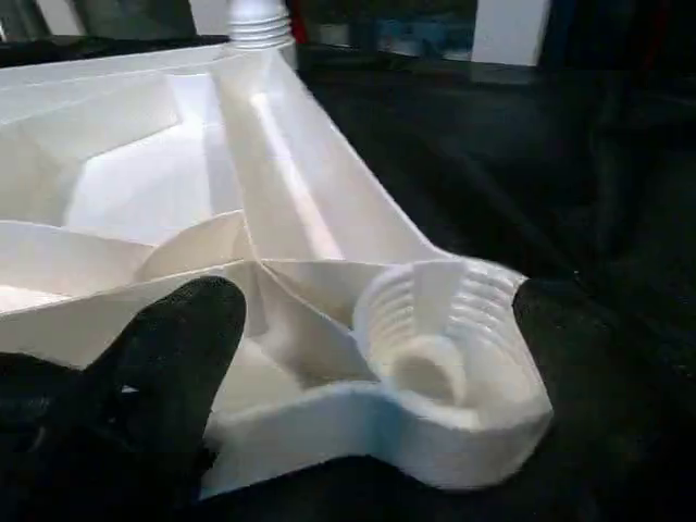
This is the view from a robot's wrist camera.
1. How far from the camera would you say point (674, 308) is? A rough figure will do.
As far as I can tell, point (674, 308) is 185mm from the camera.
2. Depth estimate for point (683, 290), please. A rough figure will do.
From where the picture was taken, point (683, 290) is about 193mm away.
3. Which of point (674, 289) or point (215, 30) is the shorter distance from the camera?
Of point (674, 289) and point (215, 30), the lower depth value goes to point (674, 289).
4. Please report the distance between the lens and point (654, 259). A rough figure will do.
In camera coordinates, point (654, 259) has a depth of 211mm.
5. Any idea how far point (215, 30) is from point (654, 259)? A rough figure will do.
Point (654, 259) lies at a distance from point (215, 30) of about 596mm.
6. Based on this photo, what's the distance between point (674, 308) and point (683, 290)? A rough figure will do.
From point (674, 308) to point (683, 290) it is 15mm.
